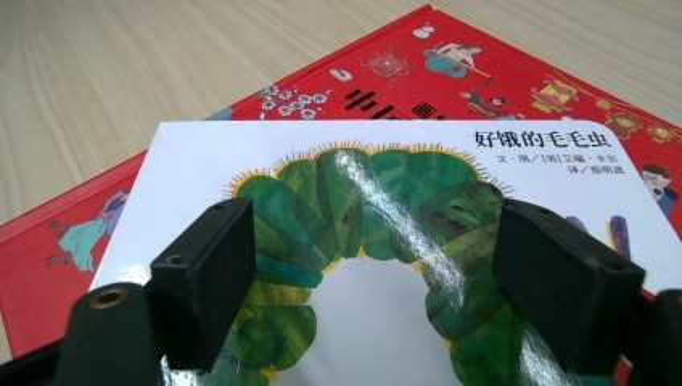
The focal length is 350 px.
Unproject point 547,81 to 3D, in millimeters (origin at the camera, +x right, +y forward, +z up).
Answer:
(101, 169, 54)

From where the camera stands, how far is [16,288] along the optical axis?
0.118 metres

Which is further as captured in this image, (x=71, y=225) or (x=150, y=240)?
(x=71, y=225)

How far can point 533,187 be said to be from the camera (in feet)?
0.395

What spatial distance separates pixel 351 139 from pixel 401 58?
77 millimetres

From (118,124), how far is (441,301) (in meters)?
0.175

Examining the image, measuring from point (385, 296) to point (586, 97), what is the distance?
14.1cm

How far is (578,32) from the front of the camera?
21.0 centimetres

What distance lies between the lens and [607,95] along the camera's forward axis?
0.162m

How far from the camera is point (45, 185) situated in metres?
0.155

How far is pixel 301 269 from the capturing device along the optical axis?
10.4 cm

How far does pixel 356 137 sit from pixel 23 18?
0.270m

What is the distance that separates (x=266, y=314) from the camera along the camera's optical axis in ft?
0.316

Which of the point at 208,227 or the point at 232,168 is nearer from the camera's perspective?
the point at 208,227

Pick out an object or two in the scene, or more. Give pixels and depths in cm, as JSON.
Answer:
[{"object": "red picture book", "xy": [497, 73], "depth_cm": 17.4}, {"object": "green caterpillar", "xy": [362, 161], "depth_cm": 12.6}]

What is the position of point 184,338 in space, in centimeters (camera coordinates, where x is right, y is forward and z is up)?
(-2.8, 6.2, -2.6)

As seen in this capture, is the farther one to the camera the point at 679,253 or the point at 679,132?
the point at 679,132

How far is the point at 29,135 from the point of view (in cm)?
17.4
